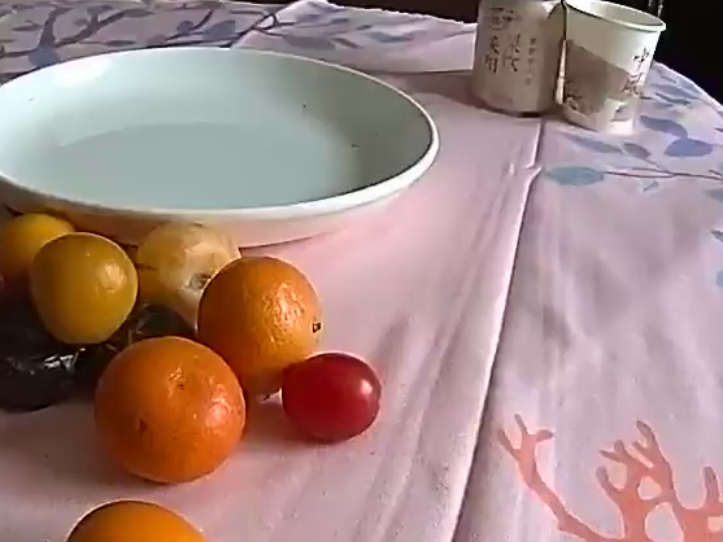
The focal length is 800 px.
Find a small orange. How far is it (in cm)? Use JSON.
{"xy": [171, 411], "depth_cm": 22.9}
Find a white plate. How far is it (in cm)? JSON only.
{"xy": [273, 147], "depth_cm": 45.3}
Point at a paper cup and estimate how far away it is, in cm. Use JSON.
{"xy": [612, 42], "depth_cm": 46.6}
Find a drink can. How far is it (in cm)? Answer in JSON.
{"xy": [517, 13], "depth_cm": 49.6}
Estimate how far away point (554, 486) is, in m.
0.243
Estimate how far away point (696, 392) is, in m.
0.278
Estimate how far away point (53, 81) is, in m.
0.476
